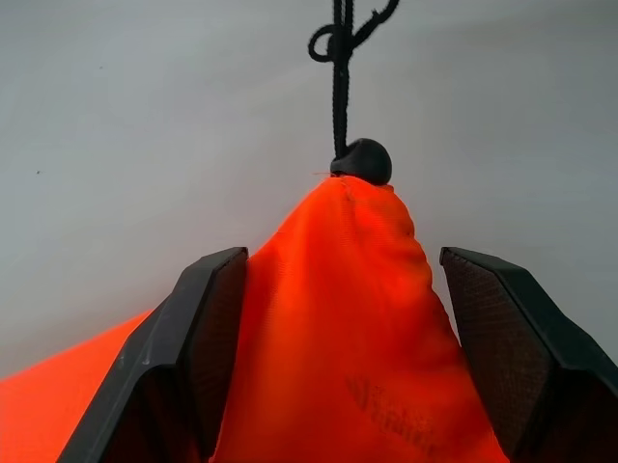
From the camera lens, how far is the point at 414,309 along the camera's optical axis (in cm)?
9.2

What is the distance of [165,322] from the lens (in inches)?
2.60

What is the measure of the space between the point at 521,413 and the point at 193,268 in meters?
0.07

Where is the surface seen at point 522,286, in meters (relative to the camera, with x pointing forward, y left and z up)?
(0.073, -0.041, -0.011)

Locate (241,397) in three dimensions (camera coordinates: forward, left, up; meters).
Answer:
(0.082, 0.014, -0.036)

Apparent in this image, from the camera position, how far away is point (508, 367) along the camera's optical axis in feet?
0.23

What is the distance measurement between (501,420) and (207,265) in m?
0.07

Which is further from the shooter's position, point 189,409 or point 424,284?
point 424,284

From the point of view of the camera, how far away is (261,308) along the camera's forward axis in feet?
0.31

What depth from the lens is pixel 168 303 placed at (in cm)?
7.0

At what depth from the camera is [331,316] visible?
9.1cm

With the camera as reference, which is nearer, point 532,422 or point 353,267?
point 532,422

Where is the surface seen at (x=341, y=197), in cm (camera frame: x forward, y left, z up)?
(10.4, -0.9, 0.9)

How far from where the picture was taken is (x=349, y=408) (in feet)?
0.27

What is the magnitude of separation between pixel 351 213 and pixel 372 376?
0.136ft

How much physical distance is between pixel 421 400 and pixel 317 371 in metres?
0.02

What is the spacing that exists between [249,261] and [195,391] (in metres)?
0.04

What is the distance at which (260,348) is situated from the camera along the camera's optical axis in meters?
0.09

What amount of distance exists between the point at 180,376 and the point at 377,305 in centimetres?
4.9

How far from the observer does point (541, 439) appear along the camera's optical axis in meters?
0.06
